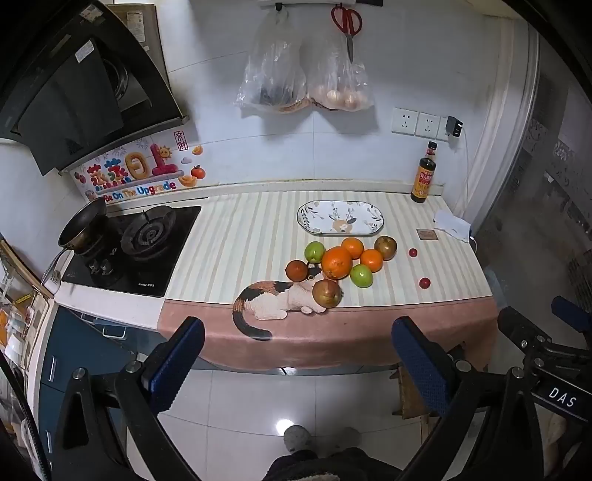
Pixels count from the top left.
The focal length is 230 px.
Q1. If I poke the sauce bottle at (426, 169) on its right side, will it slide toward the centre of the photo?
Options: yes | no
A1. yes

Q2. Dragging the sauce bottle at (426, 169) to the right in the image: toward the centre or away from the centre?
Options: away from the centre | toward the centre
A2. away from the centre

